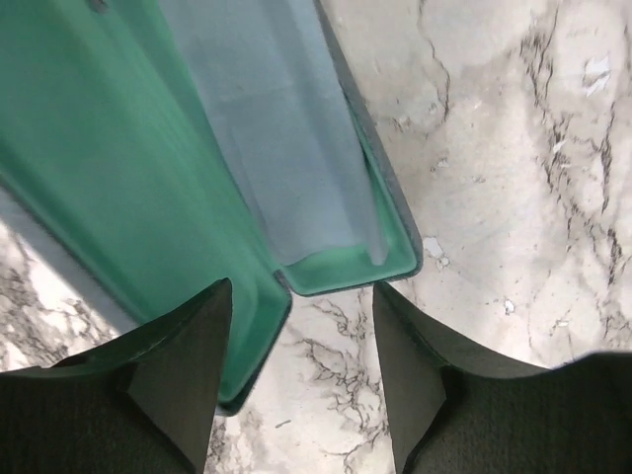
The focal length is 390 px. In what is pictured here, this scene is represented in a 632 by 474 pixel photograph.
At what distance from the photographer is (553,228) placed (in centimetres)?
18.2

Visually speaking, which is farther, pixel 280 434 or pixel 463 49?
pixel 280 434

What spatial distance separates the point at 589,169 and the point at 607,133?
16 millimetres

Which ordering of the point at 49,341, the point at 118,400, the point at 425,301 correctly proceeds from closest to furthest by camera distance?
the point at 118,400
the point at 425,301
the point at 49,341

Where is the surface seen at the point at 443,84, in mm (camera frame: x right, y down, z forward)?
(52, -66, 161)

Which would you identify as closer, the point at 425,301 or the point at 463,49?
the point at 463,49

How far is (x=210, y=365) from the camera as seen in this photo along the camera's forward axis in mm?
117

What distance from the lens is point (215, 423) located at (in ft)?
0.832

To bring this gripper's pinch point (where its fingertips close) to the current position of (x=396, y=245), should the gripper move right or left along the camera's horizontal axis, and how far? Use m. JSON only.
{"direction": "right", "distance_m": 0.039}

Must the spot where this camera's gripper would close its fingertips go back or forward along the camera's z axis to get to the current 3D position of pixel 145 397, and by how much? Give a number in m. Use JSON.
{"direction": "back", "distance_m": 0.075}

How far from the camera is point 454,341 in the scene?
8.8cm

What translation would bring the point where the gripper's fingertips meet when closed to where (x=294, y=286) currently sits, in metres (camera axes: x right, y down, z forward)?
(-0.005, 0.003, 0.038)

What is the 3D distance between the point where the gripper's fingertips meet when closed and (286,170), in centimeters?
5.0

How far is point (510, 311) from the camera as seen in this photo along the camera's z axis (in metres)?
0.201

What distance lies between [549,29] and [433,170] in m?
0.069

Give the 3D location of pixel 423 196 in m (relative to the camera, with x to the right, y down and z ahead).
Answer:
(0.048, -0.021, 0.181)

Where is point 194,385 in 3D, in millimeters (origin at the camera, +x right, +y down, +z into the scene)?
(-33, 38, 102)

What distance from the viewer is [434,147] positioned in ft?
0.563

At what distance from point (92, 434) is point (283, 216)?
0.121 meters

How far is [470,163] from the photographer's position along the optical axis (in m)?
0.173

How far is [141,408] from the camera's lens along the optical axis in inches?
2.85

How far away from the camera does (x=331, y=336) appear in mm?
217

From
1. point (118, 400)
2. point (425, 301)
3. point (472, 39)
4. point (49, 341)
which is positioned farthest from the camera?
point (49, 341)

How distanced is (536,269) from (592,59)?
9.4 centimetres

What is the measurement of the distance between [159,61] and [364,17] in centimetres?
8.4

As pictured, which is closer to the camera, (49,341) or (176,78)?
(176,78)

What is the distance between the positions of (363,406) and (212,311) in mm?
154
